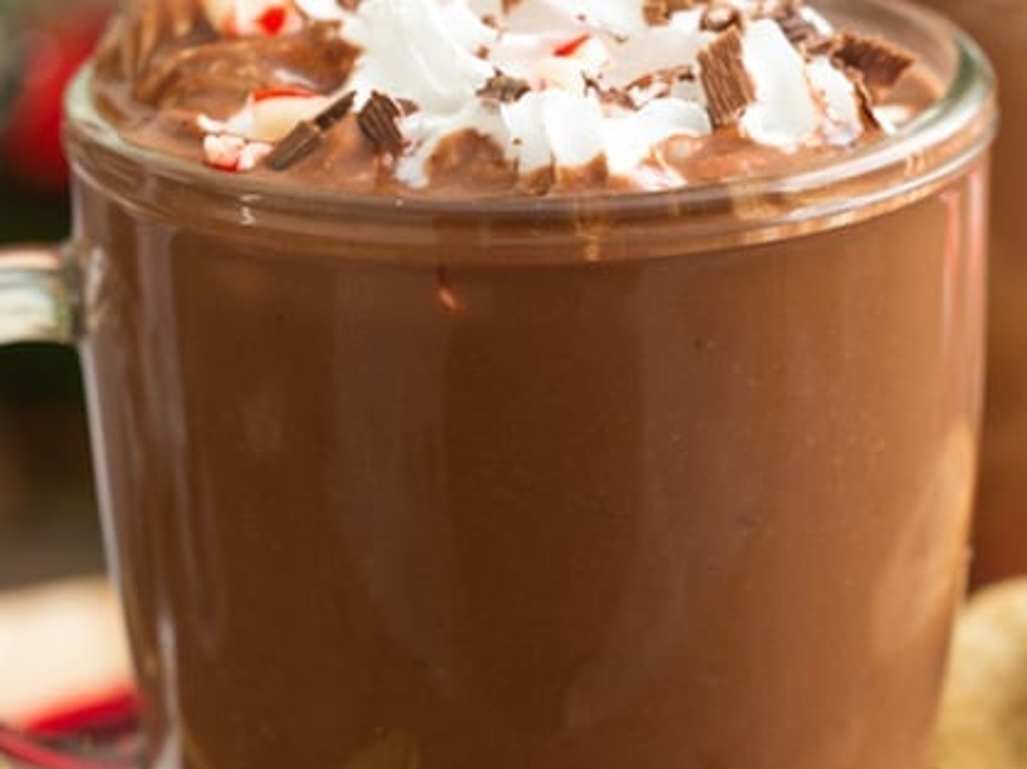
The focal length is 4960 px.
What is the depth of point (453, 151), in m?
0.454
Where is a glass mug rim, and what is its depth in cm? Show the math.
Pixel: (593, 210)
Edges: (77, 165), (991, 136)
Apparent span = sqrt((991 - 77)^2 + (165 - 136)^2) = 914 px
Actual span ≈ 8.5 cm
Distance from the camera = focal length * actual span / apparent span = 4960 * 8.5 / 914 = 46.1 cm
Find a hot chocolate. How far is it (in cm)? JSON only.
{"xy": [495, 507], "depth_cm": 45.9}
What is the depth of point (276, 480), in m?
0.468
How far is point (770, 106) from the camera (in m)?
0.464
